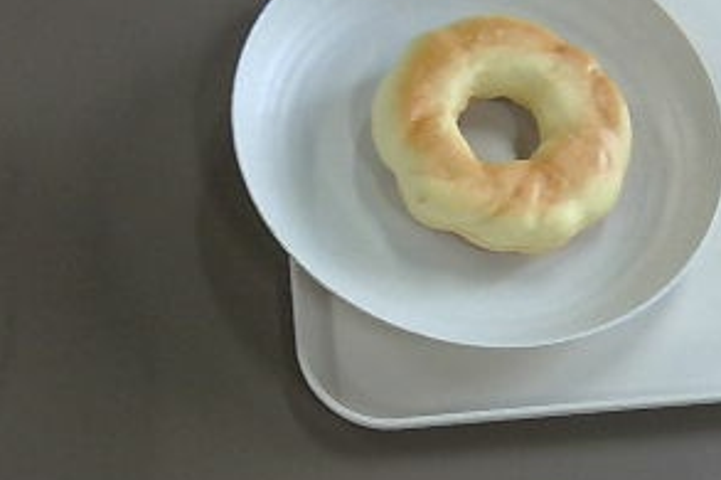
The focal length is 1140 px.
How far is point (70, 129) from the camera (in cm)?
47.8
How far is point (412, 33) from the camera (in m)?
0.489
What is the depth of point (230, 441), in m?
0.427
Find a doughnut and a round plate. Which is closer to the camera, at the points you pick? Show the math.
Doughnut: at (527, 205), depth: about 43.1 cm
Round plate: at (348, 16), depth: about 48.7 cm
Depths: 43.1 < 48.7
Answer: doughnut
